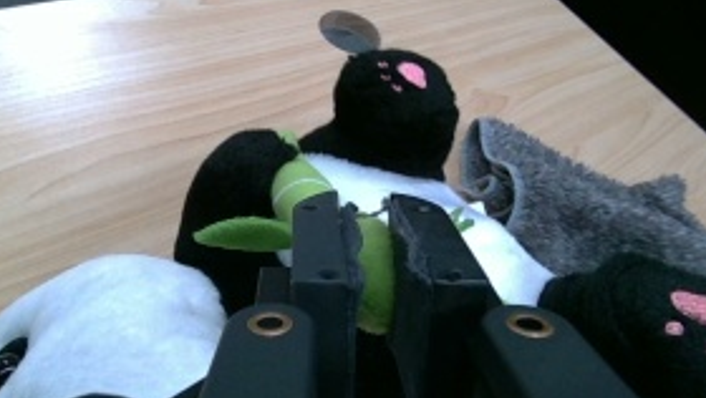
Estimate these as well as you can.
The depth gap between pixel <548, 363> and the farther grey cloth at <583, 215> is 26.1 centimeters.
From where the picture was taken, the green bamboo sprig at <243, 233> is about 14.2 centimeters away.
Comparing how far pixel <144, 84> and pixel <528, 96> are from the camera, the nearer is pixel <144, 84>.
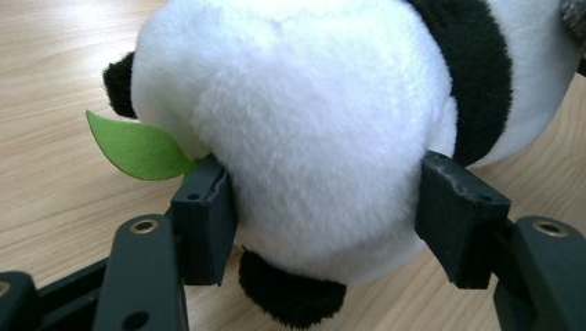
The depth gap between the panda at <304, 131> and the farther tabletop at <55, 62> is 11.4 centimeters.
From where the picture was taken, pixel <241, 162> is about 9.1 centimeters away.
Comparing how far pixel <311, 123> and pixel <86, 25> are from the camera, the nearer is pixel <311, 123>.
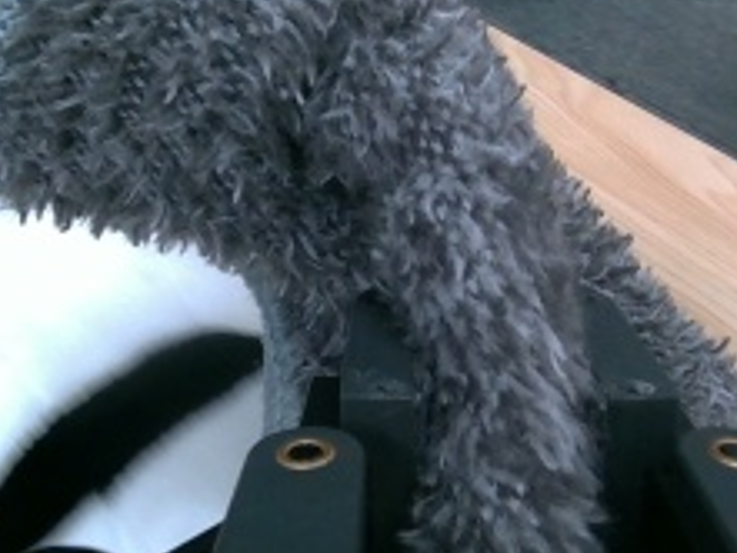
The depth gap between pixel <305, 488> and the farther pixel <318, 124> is 2.2 centimeters.
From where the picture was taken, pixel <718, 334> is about 28.8 centimeters away.
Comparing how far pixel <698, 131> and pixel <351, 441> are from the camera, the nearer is pixel <351, 441>.
